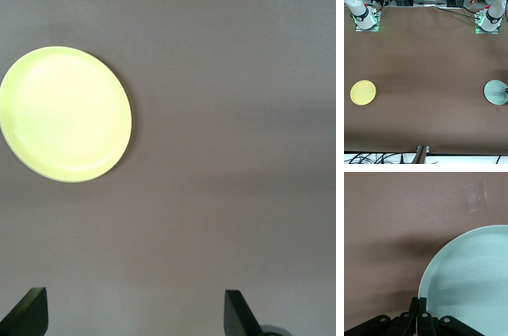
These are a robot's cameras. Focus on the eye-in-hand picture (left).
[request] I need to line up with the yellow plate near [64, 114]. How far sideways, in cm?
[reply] left: 12.0
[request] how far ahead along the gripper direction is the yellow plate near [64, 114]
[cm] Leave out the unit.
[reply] 28.1
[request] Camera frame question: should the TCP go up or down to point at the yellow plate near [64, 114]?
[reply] up
